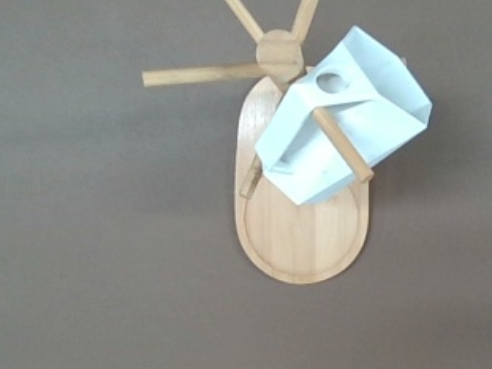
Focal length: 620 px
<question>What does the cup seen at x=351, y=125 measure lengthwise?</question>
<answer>12.0 cm</answer>
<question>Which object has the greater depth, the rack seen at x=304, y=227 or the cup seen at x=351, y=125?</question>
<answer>The rack</answer>
